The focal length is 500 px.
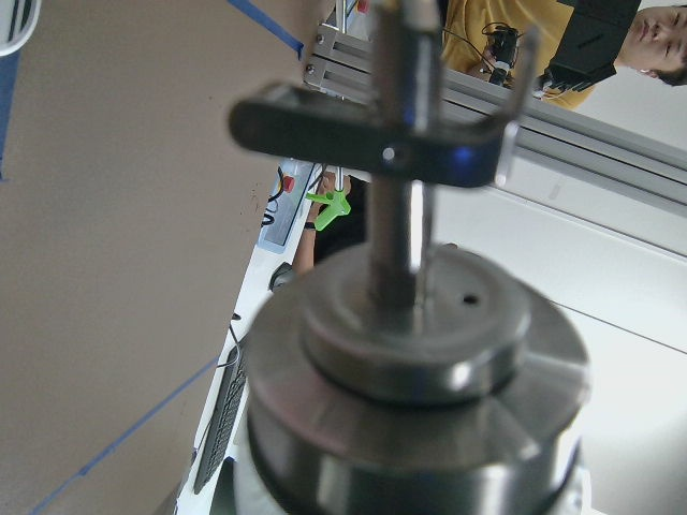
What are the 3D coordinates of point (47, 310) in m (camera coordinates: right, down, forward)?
(-0.178, 0.033, 0.296)

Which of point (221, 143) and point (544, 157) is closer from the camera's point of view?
point (221, 143)

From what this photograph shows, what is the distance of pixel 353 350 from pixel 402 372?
1.2 cm

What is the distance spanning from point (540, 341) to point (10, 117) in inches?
9.33

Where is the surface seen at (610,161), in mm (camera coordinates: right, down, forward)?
(269, -96, 503)

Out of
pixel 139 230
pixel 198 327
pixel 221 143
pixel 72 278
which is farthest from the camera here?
pixel 198 327

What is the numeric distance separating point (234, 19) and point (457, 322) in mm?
344

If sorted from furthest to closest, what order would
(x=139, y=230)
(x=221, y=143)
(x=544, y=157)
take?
(x=544, y=157)
(x=221, y=143)
(x=139, y=230)

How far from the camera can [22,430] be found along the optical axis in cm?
31.6

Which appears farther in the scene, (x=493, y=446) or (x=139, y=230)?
(x=139, y=230)

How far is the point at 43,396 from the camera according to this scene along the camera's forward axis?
1.067ft

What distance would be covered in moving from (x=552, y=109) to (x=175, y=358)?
46.9 cm

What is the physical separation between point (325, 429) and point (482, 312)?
1.81 inches

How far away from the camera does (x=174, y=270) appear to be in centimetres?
44.1

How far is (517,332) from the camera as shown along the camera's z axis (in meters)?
0.11

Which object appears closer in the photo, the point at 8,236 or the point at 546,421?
the point at 546,421

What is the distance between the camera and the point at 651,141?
1.604 ft

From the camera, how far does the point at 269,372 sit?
0.377 feet

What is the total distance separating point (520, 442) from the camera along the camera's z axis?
0.10 metres

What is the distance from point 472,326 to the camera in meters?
0.11

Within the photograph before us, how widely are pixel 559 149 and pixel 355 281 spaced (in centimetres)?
45.5

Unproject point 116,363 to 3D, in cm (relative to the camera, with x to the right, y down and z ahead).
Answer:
(-18.5, 8.7, 40.3)

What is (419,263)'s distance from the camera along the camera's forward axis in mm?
119
